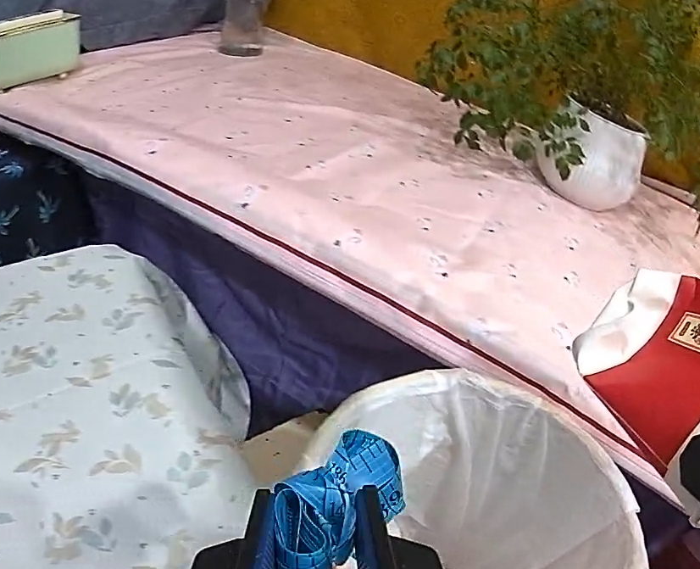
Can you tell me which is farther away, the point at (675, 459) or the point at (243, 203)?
the point at (243, 203)
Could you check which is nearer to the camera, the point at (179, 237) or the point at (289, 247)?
the point at (289, 247)
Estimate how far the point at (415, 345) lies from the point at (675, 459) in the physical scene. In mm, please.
303mm
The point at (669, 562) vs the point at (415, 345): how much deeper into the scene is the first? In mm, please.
87mm
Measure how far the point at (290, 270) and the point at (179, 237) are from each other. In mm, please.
355mm
